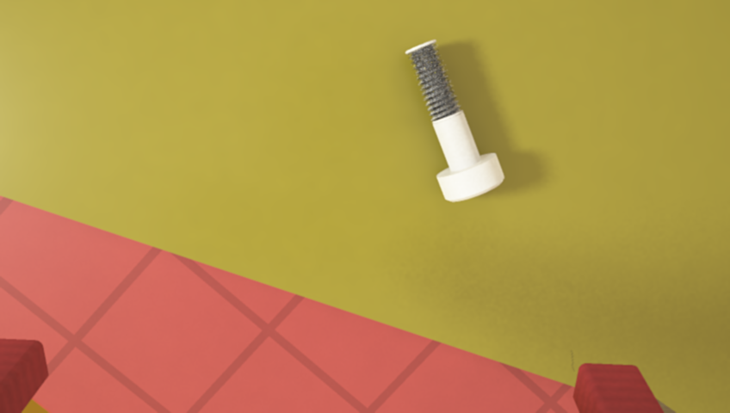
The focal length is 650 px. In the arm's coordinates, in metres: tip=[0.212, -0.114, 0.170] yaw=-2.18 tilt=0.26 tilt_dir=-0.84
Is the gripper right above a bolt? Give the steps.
Bolt: at (454, 132)
Where the gripper would land: (319, 263)
Gap right in the image ≈ 0.038 m
Gap up in the image ≈ 0.044 m
Image right, in the arm's axes = (cos(yaw), sin(yaw)) = (cos(-2.18), sin(-2.18)) = (-0.572, -0.820)
Image up, in the arm's axes = (-sin(yaw), cos(yaw)) = (0.820, -0.572)
Move = gap right × image right + gap up × image up = 0.038 × (-0.572, -0.820) + 0.044 × (0.820, -0.572) = (0.014, -0.056) m
Goal = tip + move = (0.212, -0.114) + (0.014, -0.056) = (0.226, -0.170) m
Distance to move = √(0.014² + (-0.056)²) = 0.058 m
Lined up (within 0.02 m)? 0.058 ≥ 0.02, so no
